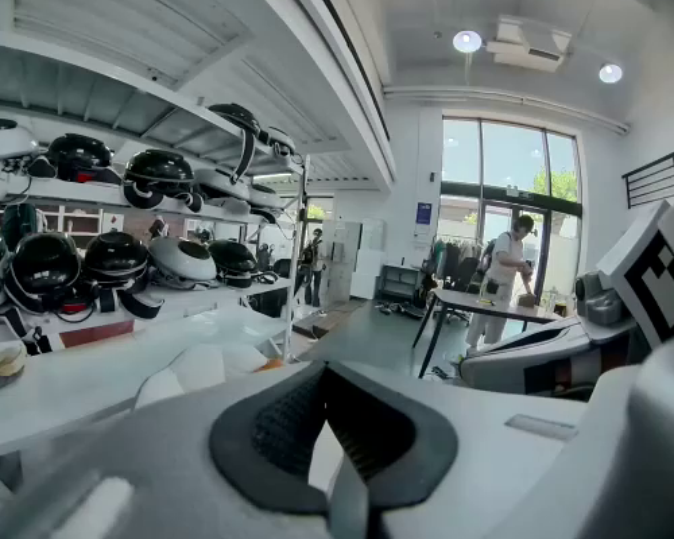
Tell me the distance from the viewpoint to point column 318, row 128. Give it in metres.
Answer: The depth is 2.413 metres.
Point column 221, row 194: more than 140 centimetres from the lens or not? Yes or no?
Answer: no
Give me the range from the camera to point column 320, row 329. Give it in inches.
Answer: About 103.6 inches.
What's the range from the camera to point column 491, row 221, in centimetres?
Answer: 367.7 centimetres from the camera.
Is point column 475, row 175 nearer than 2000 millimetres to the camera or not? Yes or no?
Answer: no
